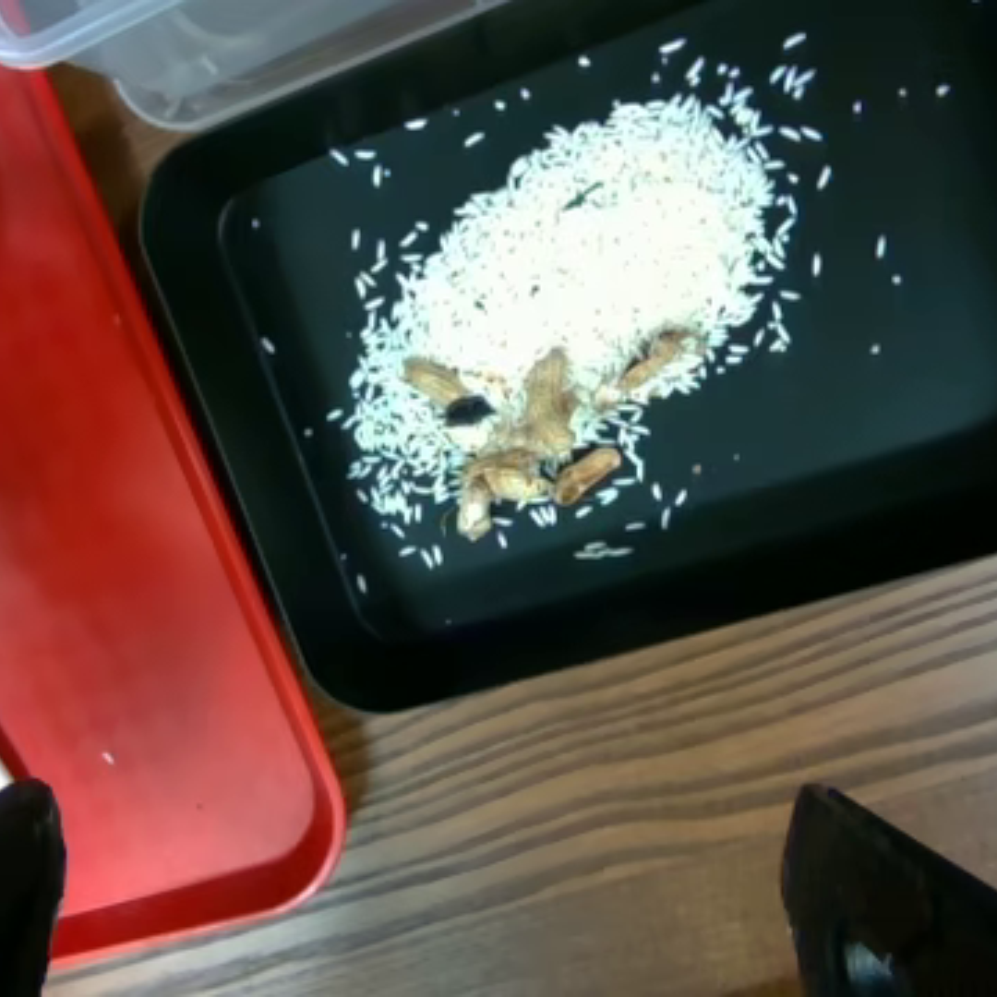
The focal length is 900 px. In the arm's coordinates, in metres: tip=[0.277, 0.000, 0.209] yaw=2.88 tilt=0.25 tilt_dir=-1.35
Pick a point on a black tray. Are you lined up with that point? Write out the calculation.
Black tray: at (978, 416)
Where the gripper would land: (496, 474)
Error right in the picture: about 0.151 m
Error up in the picture: about 0.021 m
Picture right, in the arm's axes = (cos(yaw), sin(yaw)) = (cos(2.88), sin(2.88)) = (-0.966, 0.259)
Picture up, in the arm's axes = (-sin(yaw), cos(yaw)) = (-0.259, -0.966)
Move = error right * picture right + error up * picture up = 0.151 * (-0.966, 0.259) + 0.021 * (-0.259, -0.966) = (-0.151, 0.019) m
New position = tip + move = (0.277, 0.000) + (-0.151, 0.019) = (0.126, 0.019) m
Distance to move = sqrt((-0.151)^2 + 0.019^2) = 0.152 m
Lined up (within 0.02 m)? 0.152 >= 0.02, so no
